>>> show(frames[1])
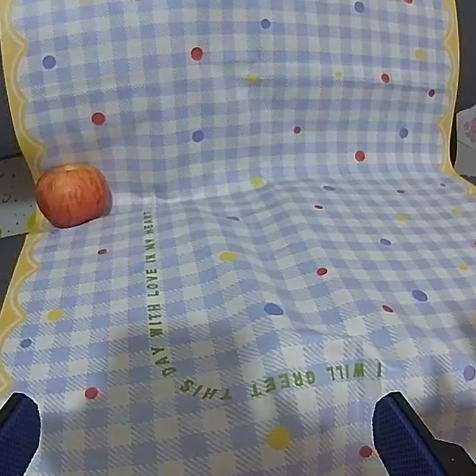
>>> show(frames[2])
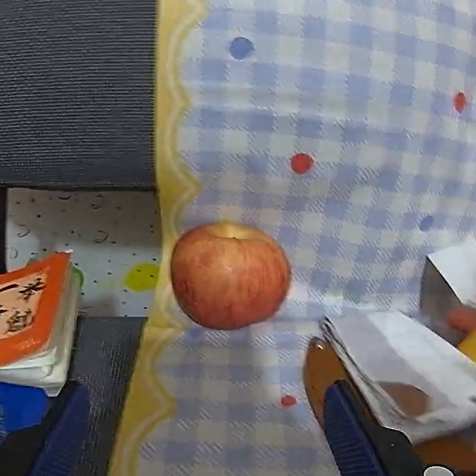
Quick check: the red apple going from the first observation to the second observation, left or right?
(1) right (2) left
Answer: 1
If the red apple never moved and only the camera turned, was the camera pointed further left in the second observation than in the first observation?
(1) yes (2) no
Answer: 1
